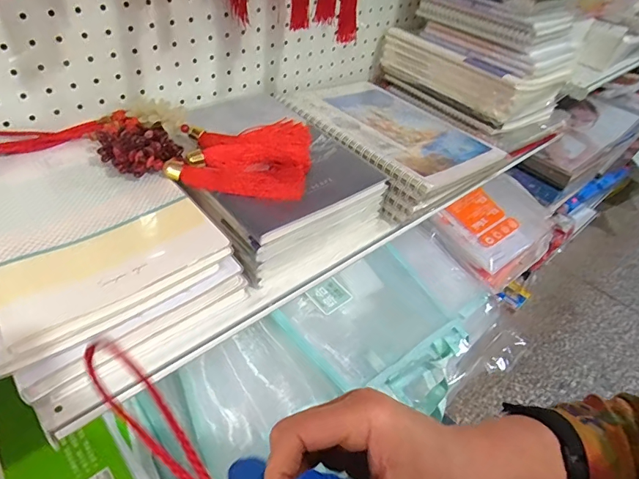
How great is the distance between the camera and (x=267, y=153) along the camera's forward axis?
484 mm

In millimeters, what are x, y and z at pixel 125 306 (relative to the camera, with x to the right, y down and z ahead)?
(-158, 55, 348)

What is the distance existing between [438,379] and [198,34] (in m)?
0.560

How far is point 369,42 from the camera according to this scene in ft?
2.429

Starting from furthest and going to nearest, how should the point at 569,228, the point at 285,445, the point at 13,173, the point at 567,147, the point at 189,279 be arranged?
the point at 569,228
the point at 567,147
the point at 13,173
the point at 189,279
the point at 285,445

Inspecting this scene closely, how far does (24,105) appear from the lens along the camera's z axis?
451mm

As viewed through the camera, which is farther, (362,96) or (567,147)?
(567,147)

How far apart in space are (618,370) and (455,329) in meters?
1.003

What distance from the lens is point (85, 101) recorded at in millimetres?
487

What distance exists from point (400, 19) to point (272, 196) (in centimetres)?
50.5

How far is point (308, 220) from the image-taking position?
446 millimetres

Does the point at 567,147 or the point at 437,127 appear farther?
the point at 567,147

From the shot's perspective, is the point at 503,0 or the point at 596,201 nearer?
the point at 503,0

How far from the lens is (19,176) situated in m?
0.432

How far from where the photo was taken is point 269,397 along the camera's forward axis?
54.9 cm

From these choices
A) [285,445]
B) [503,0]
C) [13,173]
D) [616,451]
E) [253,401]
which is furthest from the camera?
[503,0]

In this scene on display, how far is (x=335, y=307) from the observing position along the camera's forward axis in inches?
24.70

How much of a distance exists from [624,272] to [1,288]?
188.2 centimetres

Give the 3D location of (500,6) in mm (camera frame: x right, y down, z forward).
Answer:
(271, -351, 642)

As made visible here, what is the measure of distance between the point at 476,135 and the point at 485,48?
0.138m

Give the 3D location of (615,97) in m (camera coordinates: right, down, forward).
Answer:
(0.922, -0.444, 1.329)

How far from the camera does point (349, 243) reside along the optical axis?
50.5 cm

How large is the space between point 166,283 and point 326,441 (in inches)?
8.23
